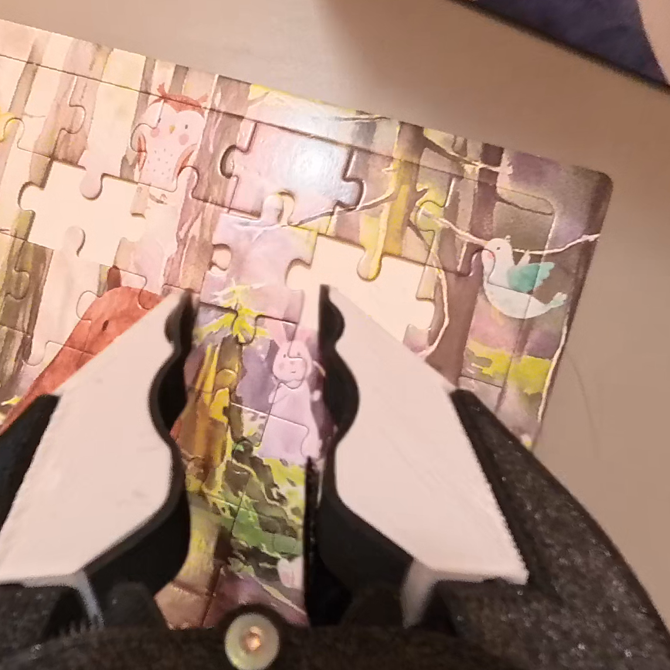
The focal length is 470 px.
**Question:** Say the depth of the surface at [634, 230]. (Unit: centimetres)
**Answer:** 16.9

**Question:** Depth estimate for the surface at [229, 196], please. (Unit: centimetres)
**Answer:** 15.9

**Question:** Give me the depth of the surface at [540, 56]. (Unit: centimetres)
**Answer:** 17.1

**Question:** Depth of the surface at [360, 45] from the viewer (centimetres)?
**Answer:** 16.7

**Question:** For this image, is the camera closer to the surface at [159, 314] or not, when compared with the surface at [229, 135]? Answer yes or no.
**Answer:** yes

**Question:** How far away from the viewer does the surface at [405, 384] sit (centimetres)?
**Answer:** 9.8

